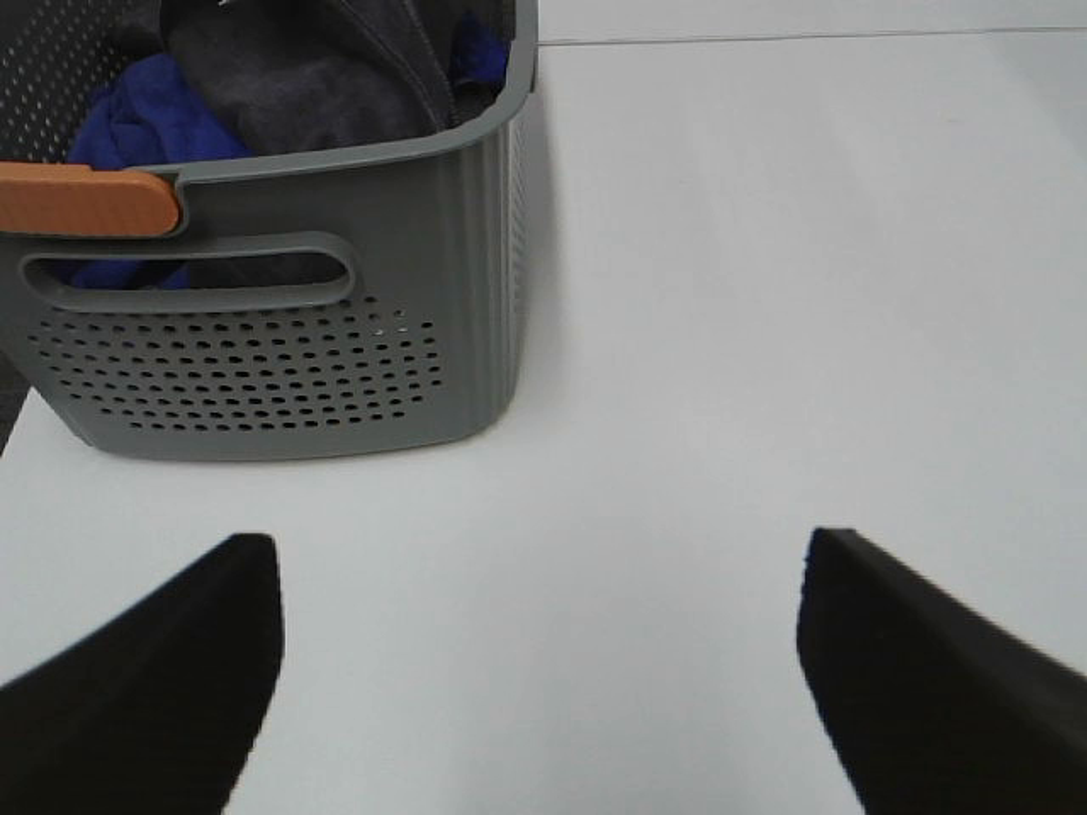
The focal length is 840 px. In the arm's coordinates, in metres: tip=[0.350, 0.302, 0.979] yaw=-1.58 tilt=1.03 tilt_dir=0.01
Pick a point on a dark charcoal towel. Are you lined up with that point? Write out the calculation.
Dark charcoal towel: at (315, 77)
Where the gripper would land if lowered vertically: below the picture
Offset right in the picture ≈ -0.119 m
Offset up in the picture ≈ 0.355 m
Picture right, in the arm's axes = (cos(yaw), sin(yaw)) = (cos(-1.58), sin(-1.58)) = (-0.009, -1.000)
Picture up, in the arm's axes = (-sin(yaw), cos(yaw)) = (1.000, -0.009)
Move = offset right * picture right + offset up * picture up = -0.119 * (-0.009, -1.000) + 0.355 * (1.000, -0.009) = (0.356, 0.116) m
New position = tip + move = (0.350, 0.302) + (0.356, 0.116) = (0.706, 0.418) m
Length of the move = sqrt(0.356^2 + 0.116^2) = 0.374 m
Lined up (within 0.02 m)? 0.374 >= 0.02, so no
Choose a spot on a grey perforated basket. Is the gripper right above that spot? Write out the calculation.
Grey perforated basket: at (289, 340)
Where the gripper would land if lowered vertically: below the picture
Offset right in the picture ≈ -0.105 m
Offset up in the picture ≈ 0.179 m
Picture right, in the arm's axes = (cos(yaw), sin(yaw)) = (cos(-1.58), sin(-1.58)) = (-0.009, -1.000)
Picture up, in the arm's axes = (-sin(yaw), cos(yaw)) = (1.000, -0.009)
Move = offset right * picture right + offset up * picture up = -0.105 * (-0.009, -1.000) + 0.179 * (1.000, -0.009) = (0.180, 0.103) m
New position = tip + move = (0.350, 0.302) + (0.180, 0.103) = (0.530, 0.405) m
Length of the move = sqrt(0.180^2 + 0.103^2) = 0.207 m
Lined up (within 0.02 m)? 0.207 >= 0.02, so no
